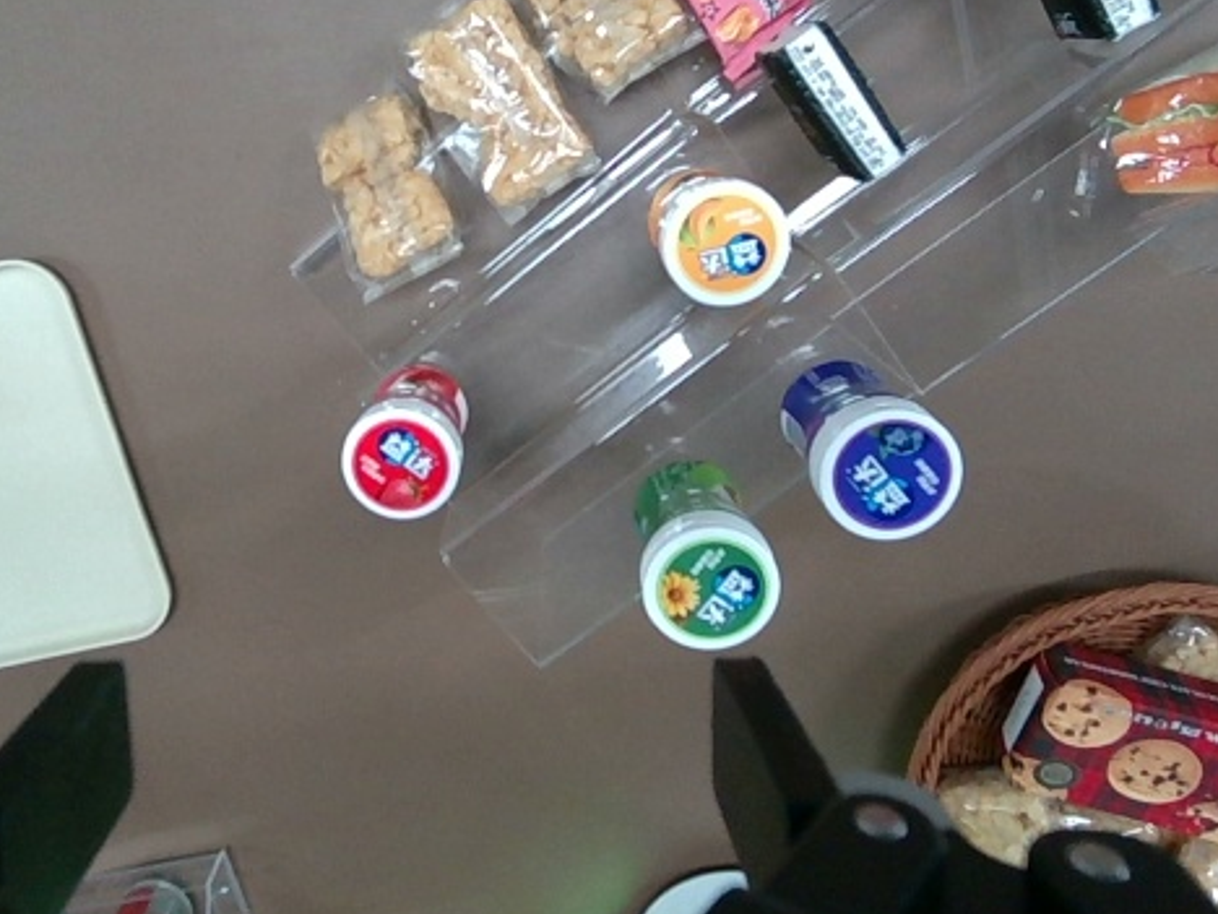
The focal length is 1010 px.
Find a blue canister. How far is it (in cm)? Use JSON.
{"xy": [883, 459], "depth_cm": 38.7}
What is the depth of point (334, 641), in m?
0.68
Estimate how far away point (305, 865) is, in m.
0.72
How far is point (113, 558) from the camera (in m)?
0.67
